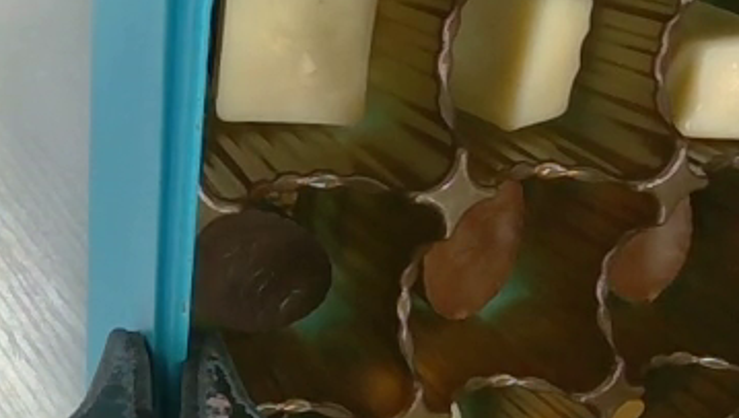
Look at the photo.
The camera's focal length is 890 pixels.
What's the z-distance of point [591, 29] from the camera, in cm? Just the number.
18.2
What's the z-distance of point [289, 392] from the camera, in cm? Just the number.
18.0
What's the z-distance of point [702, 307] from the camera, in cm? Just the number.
22.4
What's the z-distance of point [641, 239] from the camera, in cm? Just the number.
20.9
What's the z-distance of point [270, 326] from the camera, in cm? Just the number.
17.4
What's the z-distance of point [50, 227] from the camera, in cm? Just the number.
23.2
